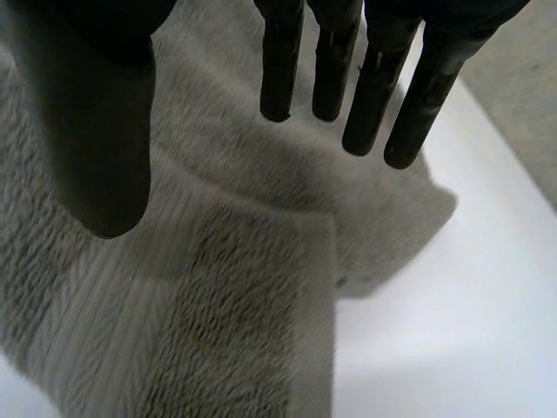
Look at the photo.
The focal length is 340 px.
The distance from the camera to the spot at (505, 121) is 60 cm.
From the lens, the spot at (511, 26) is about 61 cm away.
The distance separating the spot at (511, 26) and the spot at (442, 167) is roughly 36 cm.
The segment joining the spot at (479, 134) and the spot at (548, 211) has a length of 16 cm.
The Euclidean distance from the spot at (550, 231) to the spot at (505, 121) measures 22 cm.
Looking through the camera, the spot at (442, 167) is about 47 cm away.
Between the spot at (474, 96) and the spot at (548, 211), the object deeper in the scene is the spot at (474, 96).
